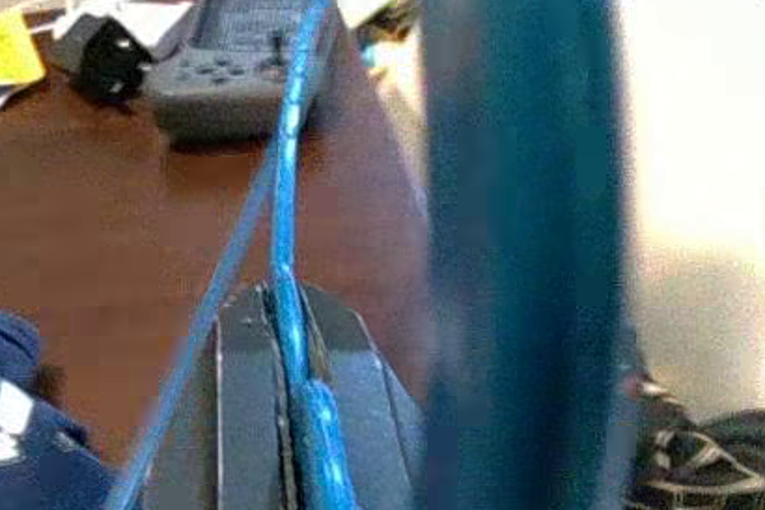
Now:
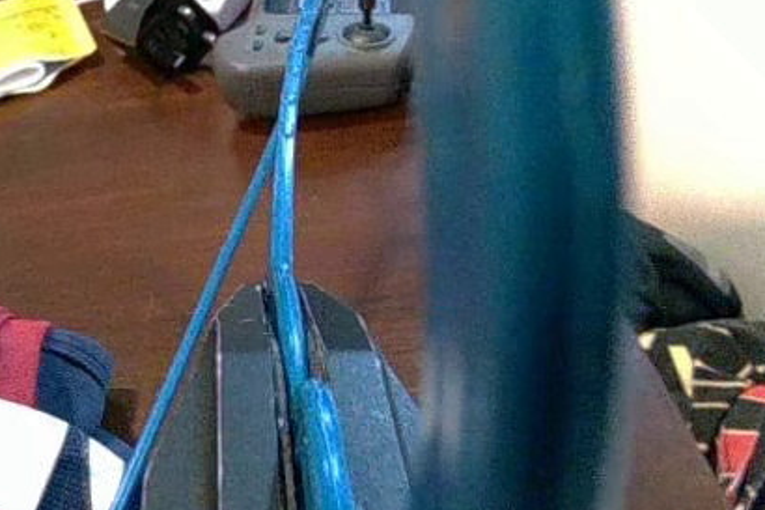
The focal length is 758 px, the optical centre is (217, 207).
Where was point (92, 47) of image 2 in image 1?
[40, 73]
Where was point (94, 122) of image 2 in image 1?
[39, 140]
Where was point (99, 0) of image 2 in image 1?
[49, 31]
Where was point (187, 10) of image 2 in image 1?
[124, 43]
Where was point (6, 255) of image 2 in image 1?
out of view
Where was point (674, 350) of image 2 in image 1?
hidden
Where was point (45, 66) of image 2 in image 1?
out of view
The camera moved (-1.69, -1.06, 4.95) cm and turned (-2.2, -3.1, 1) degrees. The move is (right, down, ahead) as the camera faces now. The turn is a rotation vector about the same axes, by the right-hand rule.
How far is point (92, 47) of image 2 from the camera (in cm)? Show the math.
Same point in image 1: (40, 73)
Lens distortion: small
Corrected for the turn = (40, 73) rotated by (2.2, 3.1, -1) degrees = (79, 47)
Parallax in x = 79 - 92 = -13 px
Pixels from centre = 79 - 217 = -138 px
Depth = (focal length * move right - pixels from centre * move ahead) / parallax = (758 * (-1.69) - (-138) * 4.95) / (-13) = (-1281.02 - (-683.1)) / (-13) = -597.92 / (-13) = 46.0 cm
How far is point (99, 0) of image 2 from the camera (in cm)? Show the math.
Same point in image 1: (49, 31)
Lens distortion: small
Corrected for the turn = (49, 31) rotated by (2.2, 3.1, -1) degrees = (87, 5)
Parallax in x = 87 - 99 = -12 px
Pixels from centre = 87 - 217 = -130 px
Depth = (focal length * move right - pixels from centre * move ahead) / parallax = (758 * (-1.69) - (-130) * 4.95) / (-12) = (-1281.02 - (-643.5)) / (-12) = -637.52 / (-12) = 53.1 cm
